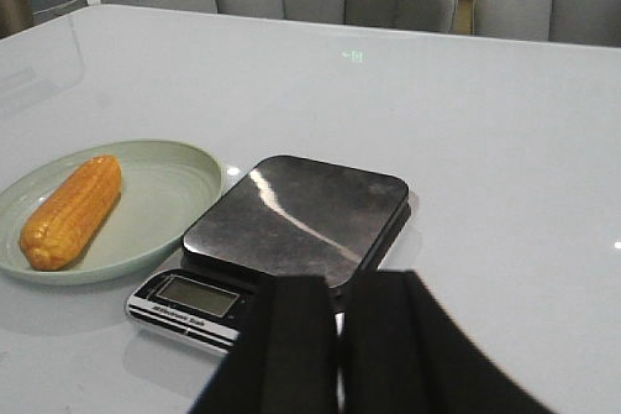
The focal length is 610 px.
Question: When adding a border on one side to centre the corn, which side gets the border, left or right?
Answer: left

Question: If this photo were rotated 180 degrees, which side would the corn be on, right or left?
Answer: right

